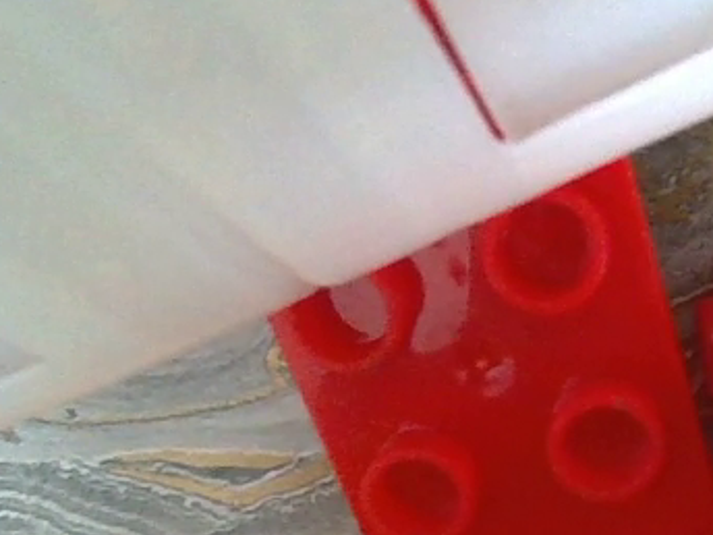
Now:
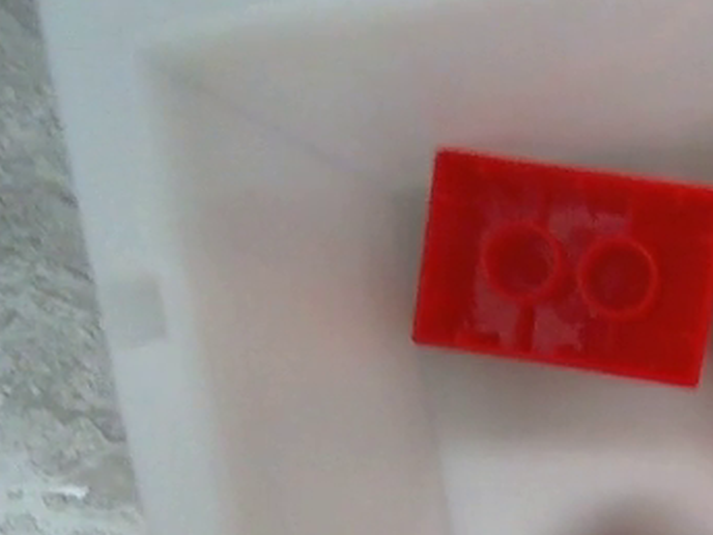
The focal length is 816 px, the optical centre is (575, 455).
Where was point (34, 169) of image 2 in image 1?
out of view
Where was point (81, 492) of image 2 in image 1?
out of view
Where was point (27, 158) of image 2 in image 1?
out of view
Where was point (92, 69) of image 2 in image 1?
out of view
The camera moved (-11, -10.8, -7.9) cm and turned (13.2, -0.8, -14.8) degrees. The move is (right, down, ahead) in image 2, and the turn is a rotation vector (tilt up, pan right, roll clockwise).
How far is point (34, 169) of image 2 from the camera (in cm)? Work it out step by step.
Match in image 1: out of view, so can't triangulate
Estimated depth ≈ 16.4 cm
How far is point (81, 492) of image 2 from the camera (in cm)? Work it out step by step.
Match in image 1: out of view, so can't triangulate
Estimated depth ≈ 17.2 cm
